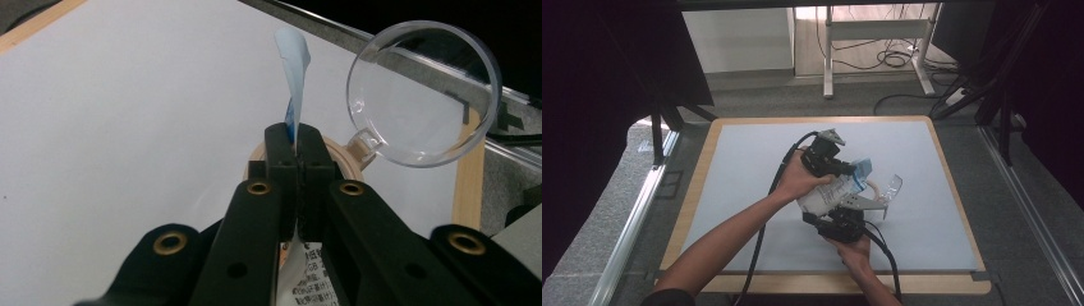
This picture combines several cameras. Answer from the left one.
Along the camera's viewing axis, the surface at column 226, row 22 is 378 mm out.
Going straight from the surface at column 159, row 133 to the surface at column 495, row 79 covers 266 mm.
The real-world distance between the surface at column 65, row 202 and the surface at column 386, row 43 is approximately 273 mm.
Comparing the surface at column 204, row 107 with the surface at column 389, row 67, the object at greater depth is the surface at column 204, row 107.
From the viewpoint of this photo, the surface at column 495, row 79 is 122 mm away.
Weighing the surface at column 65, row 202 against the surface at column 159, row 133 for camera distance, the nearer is the surface at column 65, row 202.
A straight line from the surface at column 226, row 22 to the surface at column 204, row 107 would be 150 mm long.
